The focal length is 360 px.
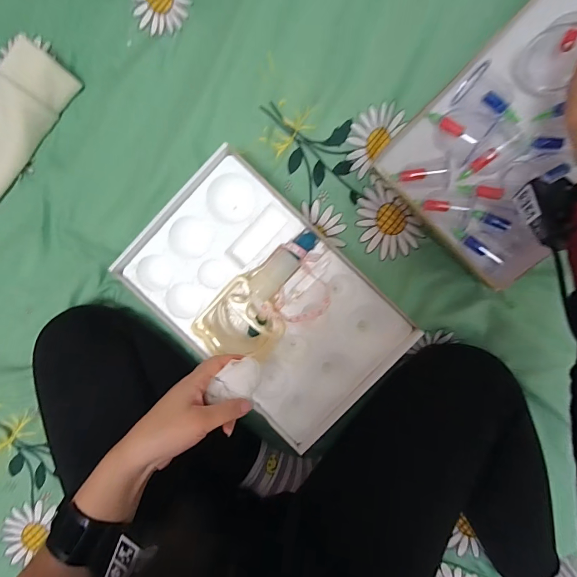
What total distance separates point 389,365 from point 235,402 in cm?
20.7

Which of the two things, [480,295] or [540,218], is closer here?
[540,218]

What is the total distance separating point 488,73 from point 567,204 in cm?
25.2

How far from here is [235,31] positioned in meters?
0.50

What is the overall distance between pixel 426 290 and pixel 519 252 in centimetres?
11.9

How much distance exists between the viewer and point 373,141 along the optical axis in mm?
510

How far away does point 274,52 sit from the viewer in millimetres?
502

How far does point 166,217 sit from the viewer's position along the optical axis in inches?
18.00

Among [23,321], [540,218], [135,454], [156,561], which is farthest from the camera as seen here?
[23,321]

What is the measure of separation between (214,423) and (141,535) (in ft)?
0.81

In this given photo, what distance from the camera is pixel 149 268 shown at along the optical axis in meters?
0.47

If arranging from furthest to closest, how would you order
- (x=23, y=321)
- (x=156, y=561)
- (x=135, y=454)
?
(x=23, y=321) → (x=156, y=561) → (x=135, y=454)

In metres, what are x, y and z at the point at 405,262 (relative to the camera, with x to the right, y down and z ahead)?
(0.165, -0.037, 0.521)

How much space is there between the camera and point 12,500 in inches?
19.20

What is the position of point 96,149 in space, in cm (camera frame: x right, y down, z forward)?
(-27.7, -20.0, 50.3)

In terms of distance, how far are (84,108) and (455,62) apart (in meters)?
0.51

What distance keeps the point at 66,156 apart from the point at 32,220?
104 millimetres

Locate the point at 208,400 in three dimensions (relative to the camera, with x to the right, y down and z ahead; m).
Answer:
(-0.084, 0.117, 0.365)

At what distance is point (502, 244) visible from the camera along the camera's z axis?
48.8 cm

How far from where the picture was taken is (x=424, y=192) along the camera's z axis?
1.656 ft

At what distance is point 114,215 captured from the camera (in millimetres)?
500

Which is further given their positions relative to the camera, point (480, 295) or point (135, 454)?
point (480, 295)

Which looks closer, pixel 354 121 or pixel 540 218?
pixel 540 218
